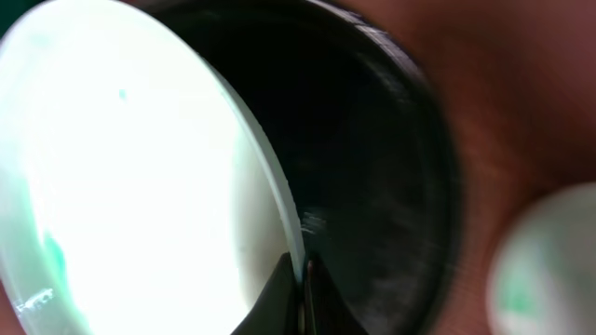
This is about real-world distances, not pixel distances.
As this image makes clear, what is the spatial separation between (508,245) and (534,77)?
0.468ft

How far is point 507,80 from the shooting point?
0.25m

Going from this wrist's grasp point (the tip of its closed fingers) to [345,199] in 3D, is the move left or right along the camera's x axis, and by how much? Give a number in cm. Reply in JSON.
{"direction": "right", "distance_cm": 4.1}

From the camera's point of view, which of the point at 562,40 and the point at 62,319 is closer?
the point at 62,319

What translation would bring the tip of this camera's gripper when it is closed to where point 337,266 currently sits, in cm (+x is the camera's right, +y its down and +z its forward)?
(3.5, 4.9, 15.6)

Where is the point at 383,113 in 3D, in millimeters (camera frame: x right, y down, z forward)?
(72, -44, 248)

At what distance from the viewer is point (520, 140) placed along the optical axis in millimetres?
252

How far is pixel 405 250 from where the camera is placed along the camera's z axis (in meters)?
0.25

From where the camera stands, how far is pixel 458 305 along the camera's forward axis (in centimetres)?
25.2

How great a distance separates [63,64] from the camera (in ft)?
0.43

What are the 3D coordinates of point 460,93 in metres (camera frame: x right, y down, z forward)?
(0.139, -0.061, 0.253)

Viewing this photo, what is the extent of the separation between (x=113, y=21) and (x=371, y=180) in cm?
19.9

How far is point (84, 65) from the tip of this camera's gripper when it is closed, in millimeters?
125

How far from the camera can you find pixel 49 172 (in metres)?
0.15

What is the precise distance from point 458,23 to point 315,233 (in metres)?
0.21

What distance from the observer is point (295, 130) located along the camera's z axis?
9.82 inches

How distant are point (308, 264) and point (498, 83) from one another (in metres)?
0.26

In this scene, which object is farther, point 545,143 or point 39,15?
point 545,143

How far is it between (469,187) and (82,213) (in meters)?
0.28

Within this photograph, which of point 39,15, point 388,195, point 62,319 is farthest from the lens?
point 388,195

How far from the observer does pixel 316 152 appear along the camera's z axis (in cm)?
25.0

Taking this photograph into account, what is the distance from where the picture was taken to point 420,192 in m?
0.25

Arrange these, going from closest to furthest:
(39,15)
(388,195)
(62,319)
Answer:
(39,15) < (62,319) < (388,195)

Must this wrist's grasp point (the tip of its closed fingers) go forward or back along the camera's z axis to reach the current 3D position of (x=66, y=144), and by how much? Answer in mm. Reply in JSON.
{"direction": "forward", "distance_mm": 49}

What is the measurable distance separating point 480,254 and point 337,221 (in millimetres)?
125

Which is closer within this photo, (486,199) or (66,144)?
(66,144)

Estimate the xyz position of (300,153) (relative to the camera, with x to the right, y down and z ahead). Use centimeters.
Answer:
(0.4, -1.1, 25.0)
